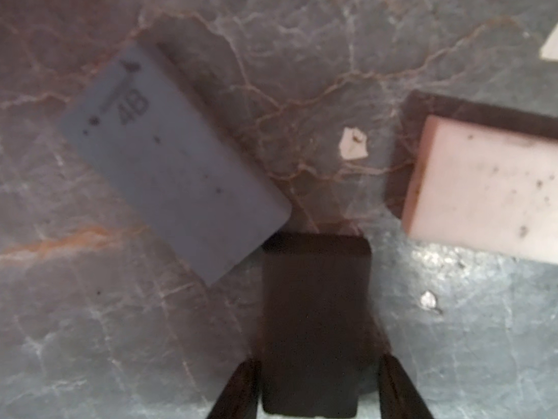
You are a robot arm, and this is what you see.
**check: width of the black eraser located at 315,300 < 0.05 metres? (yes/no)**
Yes

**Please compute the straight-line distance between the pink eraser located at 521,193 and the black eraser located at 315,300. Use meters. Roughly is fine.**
0.05

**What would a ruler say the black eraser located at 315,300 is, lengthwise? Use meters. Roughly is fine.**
0.05

